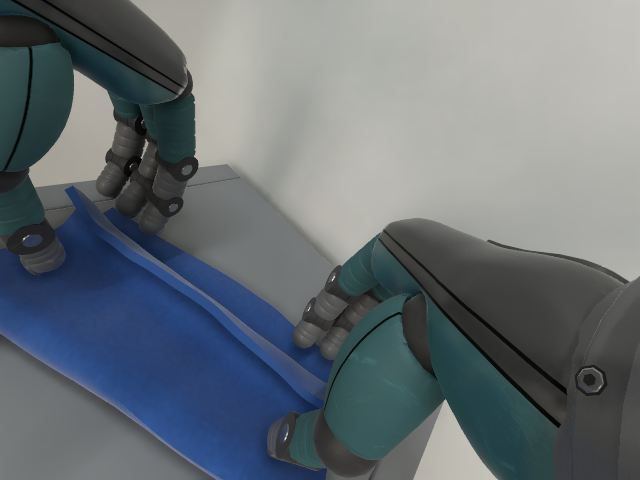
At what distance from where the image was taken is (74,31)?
10.0cm

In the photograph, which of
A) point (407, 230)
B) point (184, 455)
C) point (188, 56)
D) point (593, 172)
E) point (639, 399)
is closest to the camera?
point (639, 399)

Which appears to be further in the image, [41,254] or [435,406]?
[41,254]

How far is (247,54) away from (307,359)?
0.856 feet

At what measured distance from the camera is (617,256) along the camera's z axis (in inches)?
7.82

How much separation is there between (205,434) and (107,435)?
1.57 inches

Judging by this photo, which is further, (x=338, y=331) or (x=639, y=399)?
(x=338, y=331)

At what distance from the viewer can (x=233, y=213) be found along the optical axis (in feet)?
0.938

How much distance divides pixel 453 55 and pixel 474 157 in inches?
2.58

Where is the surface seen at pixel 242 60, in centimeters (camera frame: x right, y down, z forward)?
(-7.0, -16.1, 30.6)

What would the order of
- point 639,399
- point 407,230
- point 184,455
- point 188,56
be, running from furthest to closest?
point 188,56, point 184,455, point 407,230, point 639,399

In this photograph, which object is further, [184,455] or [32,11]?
[184,455]

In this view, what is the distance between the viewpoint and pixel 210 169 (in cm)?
31.5

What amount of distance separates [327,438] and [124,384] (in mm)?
97

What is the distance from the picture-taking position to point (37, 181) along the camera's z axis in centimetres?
63.5

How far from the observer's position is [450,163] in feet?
0.769

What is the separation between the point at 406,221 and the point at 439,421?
244mm

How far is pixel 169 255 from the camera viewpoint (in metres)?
0.217

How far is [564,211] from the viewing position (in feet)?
0.678

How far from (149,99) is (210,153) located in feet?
0.776

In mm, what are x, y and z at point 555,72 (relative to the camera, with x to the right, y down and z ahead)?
(132, -94, 192)

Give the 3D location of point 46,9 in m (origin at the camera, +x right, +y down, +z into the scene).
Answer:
(-0.074, -0.062, 0.092)

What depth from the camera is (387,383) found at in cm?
8.5
